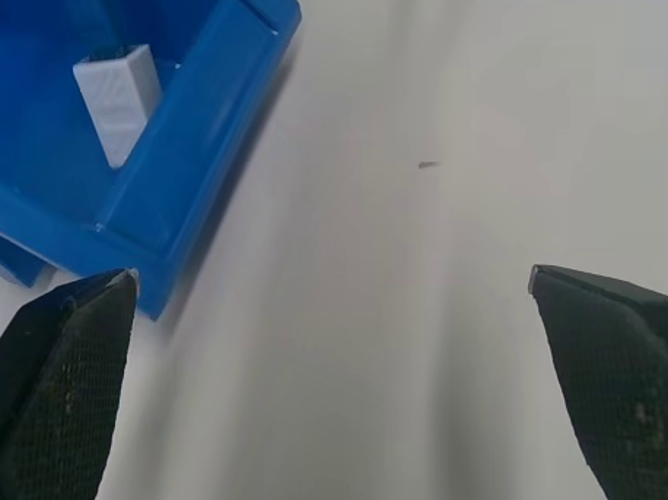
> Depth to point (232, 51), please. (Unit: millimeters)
Depth: 175 mm.
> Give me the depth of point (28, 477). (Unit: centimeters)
I'd say 6.0 cm.
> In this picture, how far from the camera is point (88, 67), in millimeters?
About 186 mm.
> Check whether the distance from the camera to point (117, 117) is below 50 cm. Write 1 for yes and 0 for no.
1
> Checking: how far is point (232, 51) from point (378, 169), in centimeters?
Just about 6.2 cm.
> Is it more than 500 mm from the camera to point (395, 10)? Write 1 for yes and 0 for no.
0
